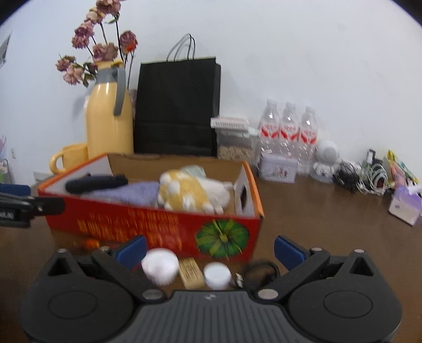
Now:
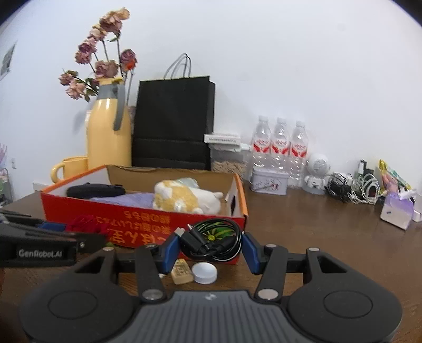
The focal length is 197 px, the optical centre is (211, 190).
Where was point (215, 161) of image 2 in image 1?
[222, 146]
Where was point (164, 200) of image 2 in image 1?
[171, 194]
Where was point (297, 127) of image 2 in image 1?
[307, 112]
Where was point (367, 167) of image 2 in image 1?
[376, 156]
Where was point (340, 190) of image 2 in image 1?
[349, 180]
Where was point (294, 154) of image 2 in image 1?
[303, 140]
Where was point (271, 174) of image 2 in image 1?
[280, 161]
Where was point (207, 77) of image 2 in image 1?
[214, 58]
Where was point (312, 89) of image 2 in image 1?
[323, 74]
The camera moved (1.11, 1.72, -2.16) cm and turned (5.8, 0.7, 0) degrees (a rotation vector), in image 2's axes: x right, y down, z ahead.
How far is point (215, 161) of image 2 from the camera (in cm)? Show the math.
Same point in image 1: (222, 146)
Lens distortion: small
Corrected for the turn = (222, 146) rotated by (-5.8, -0.7, 0) degrees = (219, 167)
Disparity in y = 167 − 161 = 6 px, too small to triangulate
Depth ≈ 56.6 cm
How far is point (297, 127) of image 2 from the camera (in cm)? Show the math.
Same point in image 1: (307, 112)
Lens distortion: too large to triangulate
Depth ≈ 58.3 cm
